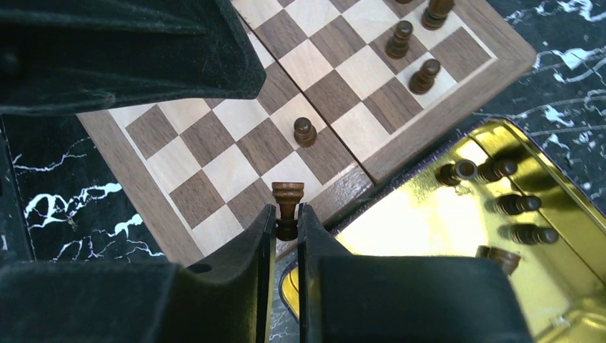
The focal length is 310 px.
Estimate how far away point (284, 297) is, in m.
0.17
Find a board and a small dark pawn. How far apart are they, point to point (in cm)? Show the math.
Board: at (324, 36), depth ≈ 22.3 cm
Small dark pawn: at (514, 204), depth ≈ 20.3 cm
Offset across the image ≈ 17.2 cm
Depth offset = 22.3 - 20.3 = 2.0 cm
Distance = √(offset across the image² + depth offset²) = √(17.2² + 2.0²) = 17.3 cm
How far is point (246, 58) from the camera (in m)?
0.10
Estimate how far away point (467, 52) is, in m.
0.21
